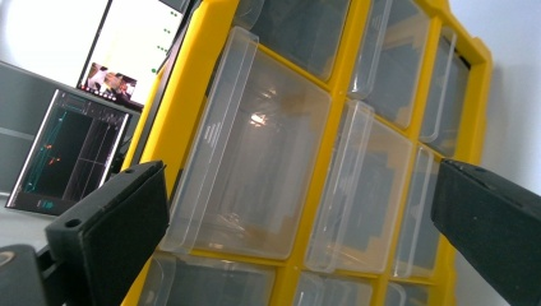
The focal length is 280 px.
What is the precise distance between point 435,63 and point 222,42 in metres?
0.213

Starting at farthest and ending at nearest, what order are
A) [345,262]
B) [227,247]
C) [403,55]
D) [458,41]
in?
1. [458,41]
2. [403,55]
3. [345,262]
4. [227,247]

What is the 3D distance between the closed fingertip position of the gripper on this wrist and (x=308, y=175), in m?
0.071

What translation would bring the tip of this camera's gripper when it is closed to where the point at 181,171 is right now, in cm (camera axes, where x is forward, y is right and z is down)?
(2.5, -5.4, 0.2)

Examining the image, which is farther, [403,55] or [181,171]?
[403,55]

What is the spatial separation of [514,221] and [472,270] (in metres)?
0.269

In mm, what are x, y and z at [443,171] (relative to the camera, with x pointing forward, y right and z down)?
(87, 54, 6)

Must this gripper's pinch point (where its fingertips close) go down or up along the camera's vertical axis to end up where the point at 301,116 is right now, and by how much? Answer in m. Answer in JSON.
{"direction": "up", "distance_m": 0.031}

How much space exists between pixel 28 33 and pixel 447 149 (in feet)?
8.414

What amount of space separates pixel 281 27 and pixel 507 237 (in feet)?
0.504

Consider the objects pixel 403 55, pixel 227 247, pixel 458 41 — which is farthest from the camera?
pixel 458 41

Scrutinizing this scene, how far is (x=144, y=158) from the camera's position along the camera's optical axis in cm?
13.3

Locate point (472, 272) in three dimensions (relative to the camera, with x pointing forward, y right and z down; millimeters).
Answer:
(271, 199, 118)

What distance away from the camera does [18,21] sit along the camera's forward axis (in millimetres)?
1859

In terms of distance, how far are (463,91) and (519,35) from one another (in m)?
0.086

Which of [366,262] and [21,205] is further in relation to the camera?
[21,205]

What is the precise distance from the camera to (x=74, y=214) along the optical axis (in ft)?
0.196

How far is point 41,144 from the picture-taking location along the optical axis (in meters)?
1.320

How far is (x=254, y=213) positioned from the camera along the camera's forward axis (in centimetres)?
16.3

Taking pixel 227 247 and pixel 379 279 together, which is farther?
pixel 379 279

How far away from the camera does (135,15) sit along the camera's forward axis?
1475 mm

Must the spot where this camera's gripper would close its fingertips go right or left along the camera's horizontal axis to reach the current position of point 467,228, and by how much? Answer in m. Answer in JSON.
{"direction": "right", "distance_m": 0.047}

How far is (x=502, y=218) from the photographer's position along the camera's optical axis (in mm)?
68

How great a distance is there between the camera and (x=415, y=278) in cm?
25.3

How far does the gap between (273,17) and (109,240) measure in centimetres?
15.4

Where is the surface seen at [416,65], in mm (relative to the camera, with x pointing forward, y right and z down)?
(247, 130, -78)

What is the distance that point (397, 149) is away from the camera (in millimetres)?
227
